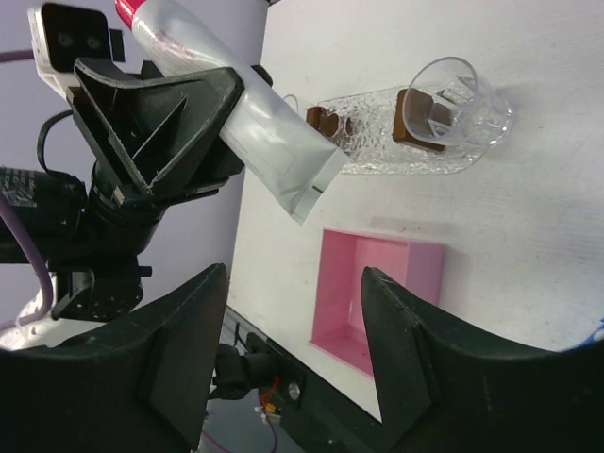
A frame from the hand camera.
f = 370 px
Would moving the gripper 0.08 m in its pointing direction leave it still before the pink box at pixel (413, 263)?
Yes

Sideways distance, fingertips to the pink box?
Right by 0.130 m

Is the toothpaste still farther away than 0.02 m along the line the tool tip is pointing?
Yes

